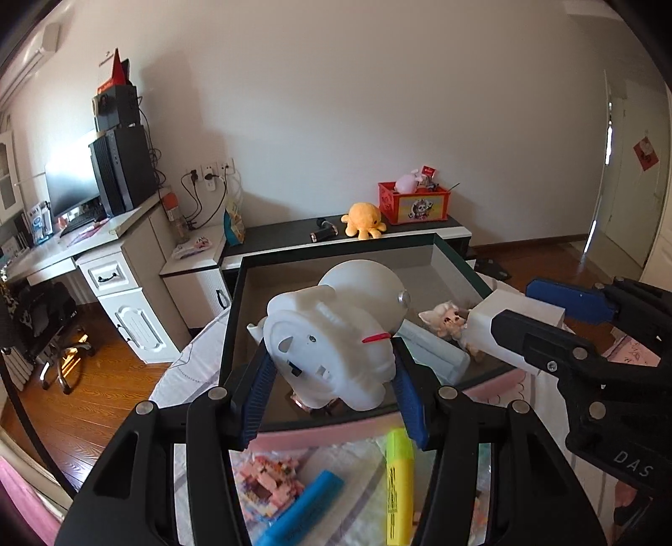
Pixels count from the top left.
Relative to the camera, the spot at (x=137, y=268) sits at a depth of 0.811 metres.
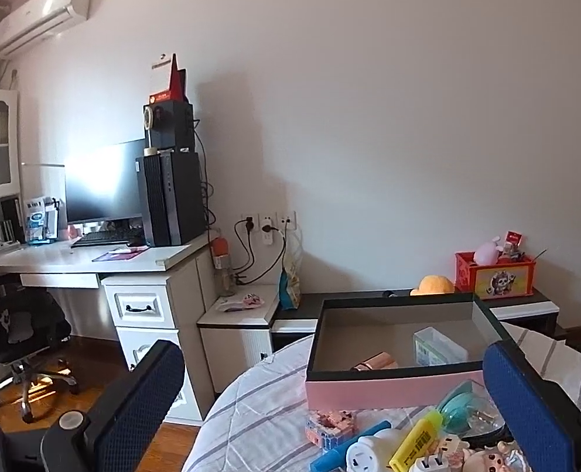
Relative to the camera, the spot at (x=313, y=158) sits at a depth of 1.581 metres.
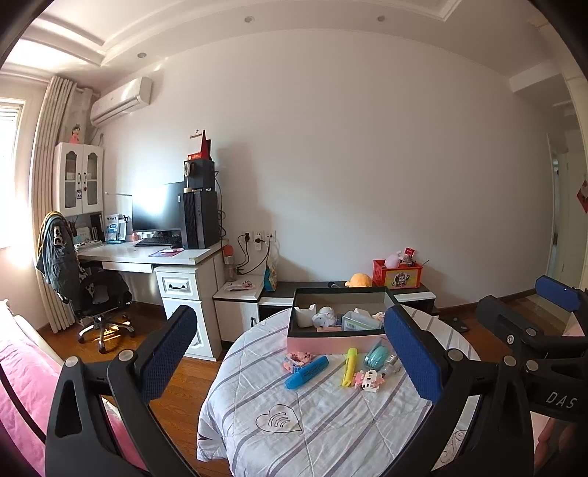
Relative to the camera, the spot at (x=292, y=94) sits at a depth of 1.479 metres.
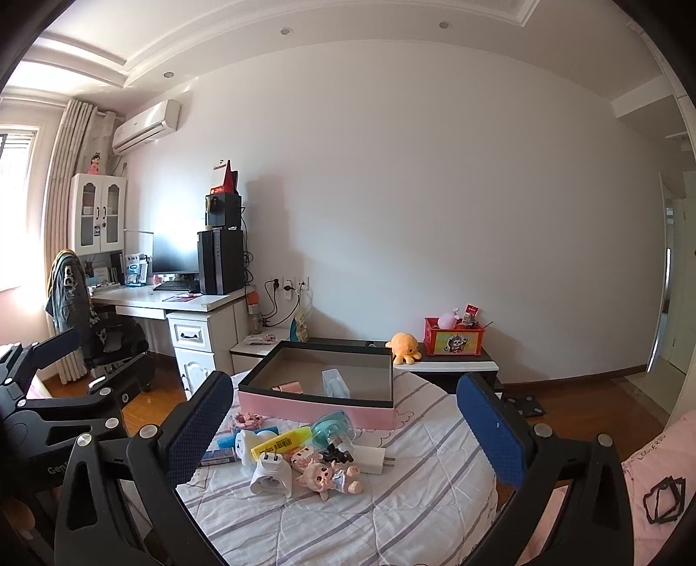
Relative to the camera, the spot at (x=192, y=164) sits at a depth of 1.639 metres.
